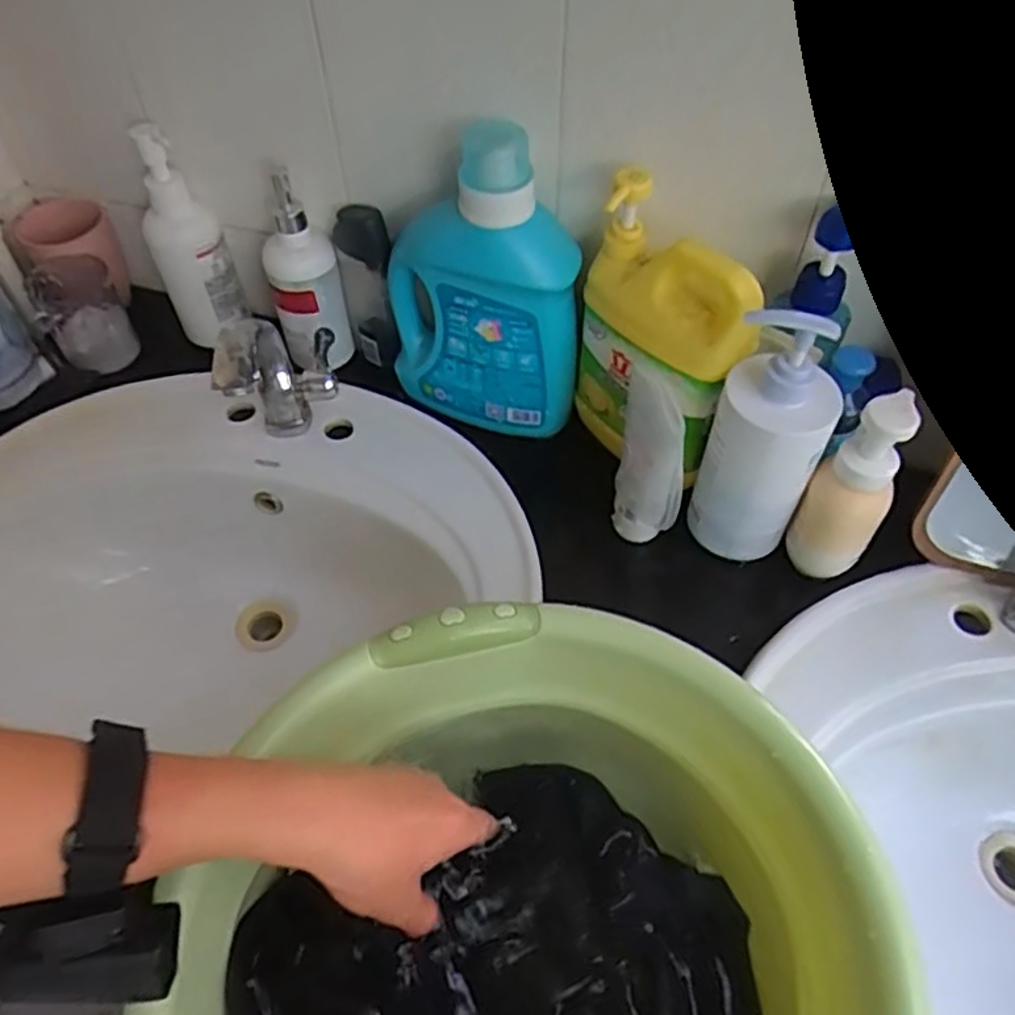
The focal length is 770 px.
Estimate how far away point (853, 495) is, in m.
0.560
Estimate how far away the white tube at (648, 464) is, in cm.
62.6
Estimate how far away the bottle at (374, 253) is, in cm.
74.3
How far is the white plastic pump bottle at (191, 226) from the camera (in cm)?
76.2
